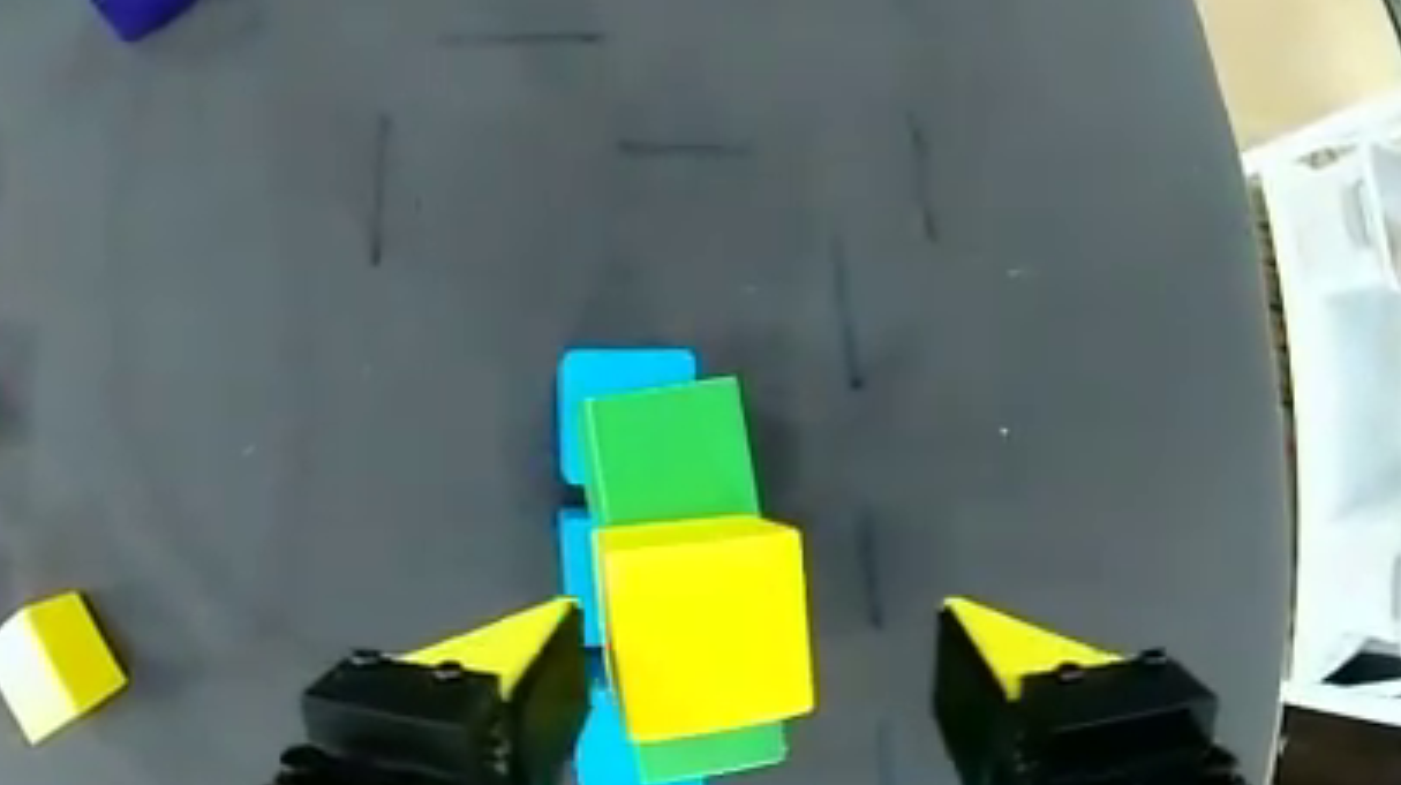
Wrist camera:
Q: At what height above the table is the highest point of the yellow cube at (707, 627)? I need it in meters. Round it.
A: 0.09
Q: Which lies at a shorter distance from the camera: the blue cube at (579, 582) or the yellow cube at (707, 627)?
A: yellow cube
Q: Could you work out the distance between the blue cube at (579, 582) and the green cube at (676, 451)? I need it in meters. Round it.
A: 0.05
